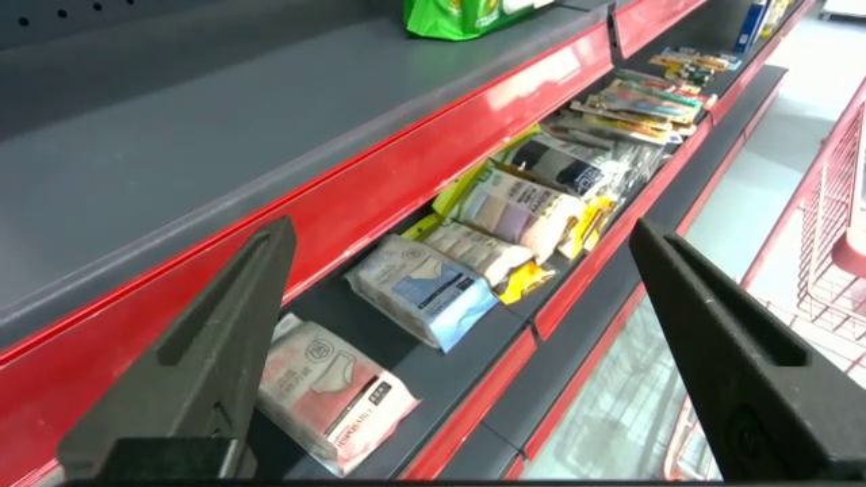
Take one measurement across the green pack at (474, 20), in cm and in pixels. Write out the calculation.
Physical span ≈ 8.7 cm
Edges: (405, 20), (516, 20)
Span in the image = 516 - 405 = 111 px
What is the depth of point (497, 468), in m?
0.880
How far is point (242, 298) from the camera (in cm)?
10.5
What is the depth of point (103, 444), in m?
0.069
